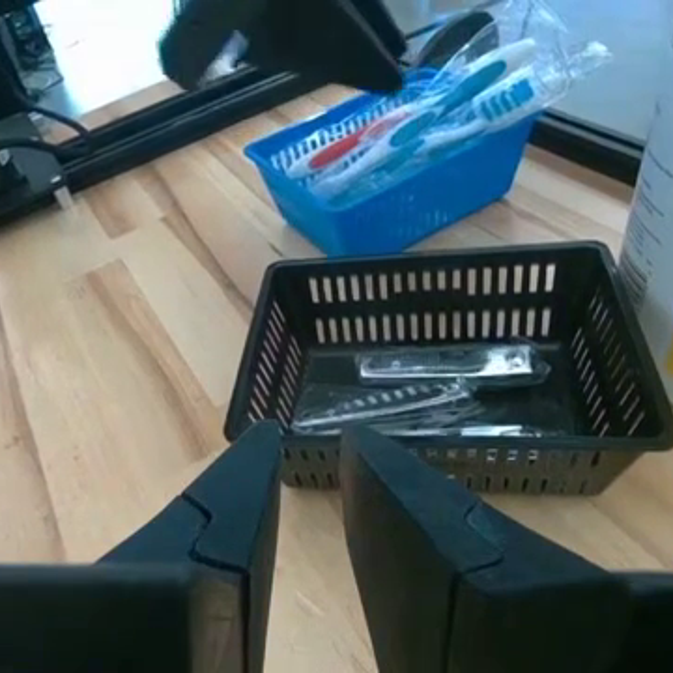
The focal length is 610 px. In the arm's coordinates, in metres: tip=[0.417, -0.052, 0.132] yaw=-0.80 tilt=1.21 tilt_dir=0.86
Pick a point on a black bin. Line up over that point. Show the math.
Black bin: pixel (455, 374)
Spot straight below the gripper: below the picture
Gap right in the picture ≈ 0.051 m
Gap up in the picture ≈ 0.133 m
Picture right, in the arm's axes = (cos(yaw), sin(yaw)) = (cos(-0.80), sin(-0.80)) = (0.697, -0.717)
Picture up, in the arm's axes = (-sin(yaw), cos(yaw)) = (0.717, 0.697)
Move = gap right * picture right + gap up * picture up = 0.051 * (0.697, -0.717) + 0.133 * (0.717, 0.697) = (0.131, 0.056) m
Target = tip + move = (0.417, -0.052) + (0.131, 0.056) = (0.548, 0.004) m
Distance to move = sqrt(0.131^2 + 0.056^2) = 0.142 m
Lined up to begin with (within 0.02 m)? 0.142 >= 0.02, so no
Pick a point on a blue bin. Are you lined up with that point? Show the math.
Blue bin: pixel (419, 178)
Spot straight below the gripper: below the picture
Gap right in the picture ≈ 0.058 m
Gap up in the picture ≈ 0.246 m
Picture right, in the arm's axes = (cos(yaw), sin(yaw)) = (cos(-0.80), sin(-0.80)) = (0.697, -0.717)
Picture up, in the arm's axes = (-sin(yaw), cos(yaw)) = (0.717, 0.697)
Move = gap right * picture right + gap up * picture up = 0.058 * (0.697, -0.717) + 0.246 * (0.717, 0.697) = (0.217, 0.130) m
Target = tip + move = (0.417, -0.052) + (0.217, 0.130) = (0.634, 0.078) m
Distance to move = sqrt(0.217^2 + 0.130^2) = 0.253 m
Lined up (within 0.02 m)? 0.253 >= 0.02, so no
